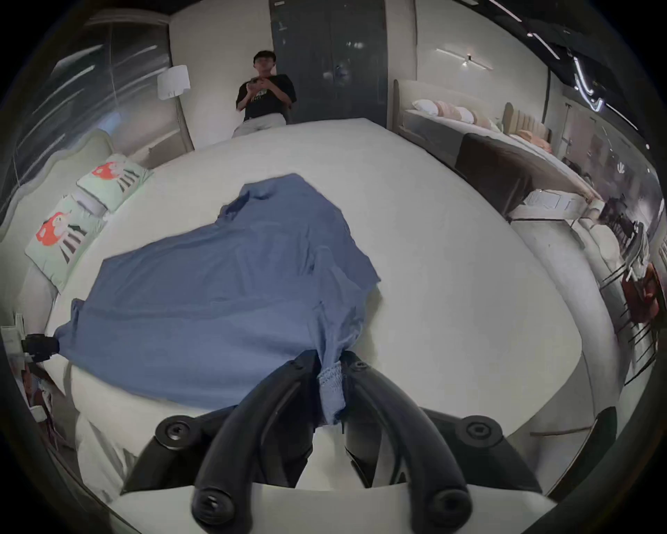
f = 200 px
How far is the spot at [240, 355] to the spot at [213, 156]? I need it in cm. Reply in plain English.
The distance is about 97.1cm.

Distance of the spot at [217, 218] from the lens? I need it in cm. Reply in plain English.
Its depth is about 33.5cm.

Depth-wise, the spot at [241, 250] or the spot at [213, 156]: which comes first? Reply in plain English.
Going with the spot at [241, 250].

